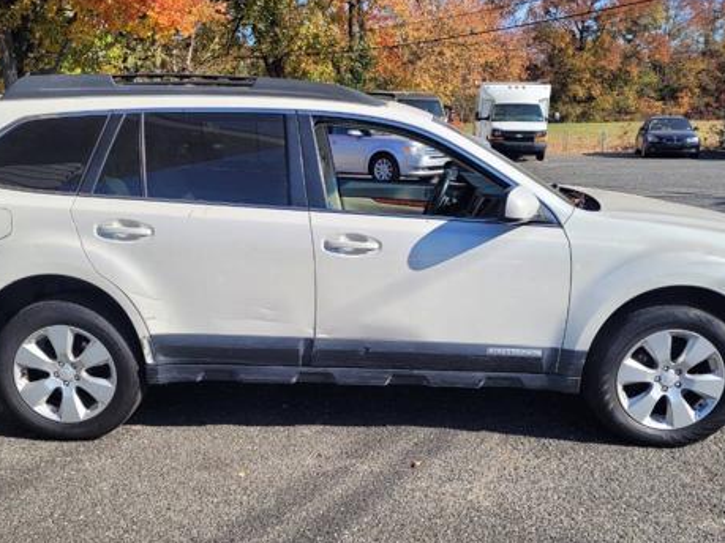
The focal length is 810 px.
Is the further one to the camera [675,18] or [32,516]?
[675,18]

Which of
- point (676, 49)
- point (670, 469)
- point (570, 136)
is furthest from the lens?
point (676, 49)

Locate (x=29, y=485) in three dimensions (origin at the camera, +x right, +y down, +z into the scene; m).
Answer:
(-1.54, 0.99, 3.63)

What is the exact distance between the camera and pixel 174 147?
161 inches

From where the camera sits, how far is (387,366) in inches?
161

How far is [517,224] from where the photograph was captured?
13.2ft

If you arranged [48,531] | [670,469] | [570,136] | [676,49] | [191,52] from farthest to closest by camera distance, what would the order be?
1. [676,49]
2. [570,136]
3. [191,52]
4. [670,469]
5. [48,531]

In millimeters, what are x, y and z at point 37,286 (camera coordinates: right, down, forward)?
(-1684, 77, 4109)

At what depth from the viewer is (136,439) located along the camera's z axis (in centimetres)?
417

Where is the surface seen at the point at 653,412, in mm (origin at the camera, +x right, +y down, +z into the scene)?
(1480, 722, 4140)

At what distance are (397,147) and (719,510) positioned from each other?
1244cm

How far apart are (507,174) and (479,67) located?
38992mm

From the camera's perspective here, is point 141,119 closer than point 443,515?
No

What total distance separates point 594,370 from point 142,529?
230 cm

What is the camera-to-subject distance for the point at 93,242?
3988 mm

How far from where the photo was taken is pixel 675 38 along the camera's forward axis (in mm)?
69771

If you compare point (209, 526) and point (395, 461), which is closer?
point (209, 526)

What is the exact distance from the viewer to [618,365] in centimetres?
406

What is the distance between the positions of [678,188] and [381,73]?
20.6 metres

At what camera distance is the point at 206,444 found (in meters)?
4.13

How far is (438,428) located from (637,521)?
1.25 metres

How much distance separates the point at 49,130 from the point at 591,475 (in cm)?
319

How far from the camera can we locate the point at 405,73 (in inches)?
1431
